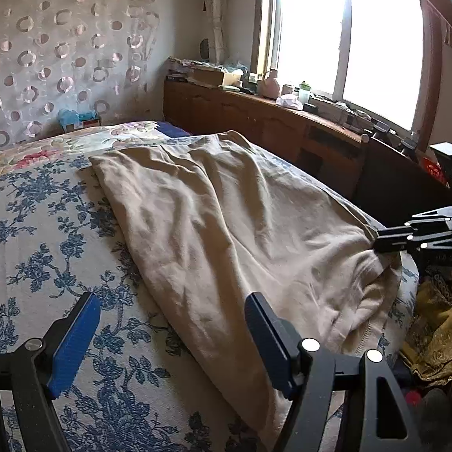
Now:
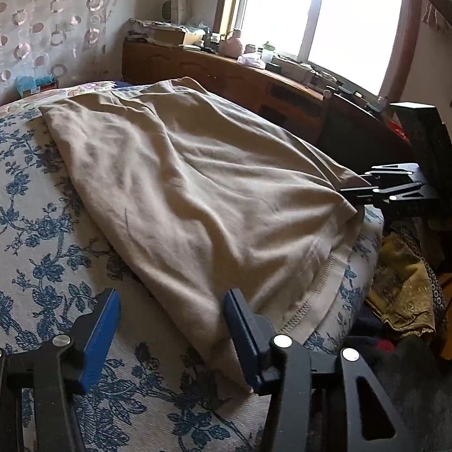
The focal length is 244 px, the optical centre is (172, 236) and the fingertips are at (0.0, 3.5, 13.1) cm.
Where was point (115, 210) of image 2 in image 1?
[174, 289]
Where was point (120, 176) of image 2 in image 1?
[178, 249]
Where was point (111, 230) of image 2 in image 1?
[169, 307]
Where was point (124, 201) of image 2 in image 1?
[183, 280]
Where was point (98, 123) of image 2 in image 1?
[152, 184]
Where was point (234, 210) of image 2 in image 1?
[279, 284]
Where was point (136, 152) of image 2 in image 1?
[190, 220]
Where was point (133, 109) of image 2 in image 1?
[184, 168]
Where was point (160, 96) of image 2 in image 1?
[209, 156]
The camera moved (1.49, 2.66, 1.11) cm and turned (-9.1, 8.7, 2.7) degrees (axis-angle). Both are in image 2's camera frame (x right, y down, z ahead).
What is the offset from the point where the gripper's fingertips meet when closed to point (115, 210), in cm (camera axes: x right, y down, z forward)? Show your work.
Match in image 1: (174, 289)
Lens distortion: small
Without the rotation = (174, 289) rotated by (9.1, -8.7, -2.7) degrees = (139, 250)
Shift in y = 250 - 210 = 40 px
Pixels from centre = 250 - 236 = 14 px
Depth = (focal length * move down - pixels from centre * move ahead) / shift = (244 * 2.66 - 14 * 1.11) / 40 = (649.04 - 15.54) / 40 = 633.5 / 40 = 15.8 cm
Right of the camera = (x - centre x) * depth / focal length = (115 - 172) * 15.8 / 244 = -3.7 cm
Down from the camera = (y - centre y) * depth / focal length = (210 - 236) * 15.8 / 244 = -1.7 cm
From the fingertips = (right, down, depth) - fingertips = (-3.7, -1.7, 15.8) - (0.0, 3.5, 13.1) = (-3.7, -5.2, 2.7) cm
Would closing now pinch that exact spot? no
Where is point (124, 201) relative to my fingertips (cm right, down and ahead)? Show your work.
Match in image 1: (183, 280)
Lens distortion: small
Without the rotation = (183, 280) rotated by (9.1, -8.7, -2.7) degrees = (147, 241)
Shift in y = 241 - 201 = 40 px
Pixels from centre = 241 - 236 = 5 px
Depth = (focal length * move down - pixels from centre * move ahead) / shift = (244 * 2.66 - 5 * 1.11) / 40 = (649.04 - 5.55) / 40 = 643.49 / 40 = 16.1 cm
Right of the camera = (x - centre x) * depth / focal length = (124 - 172) * 16.1 / 244 = -3.2 cm
Down from the camera = (y - centre y) * depth / focal length = (201 - 236) * 16.1 / 244 = -2.3 cm
From the fingertips = (right, down, depth) - fingertips = (-3.2, -2.3, 16.1) - (0.0, 3.5, 13.1) = (-3.2, -5.8, 3.0) cm
Would closing now pinch that exact spot? no
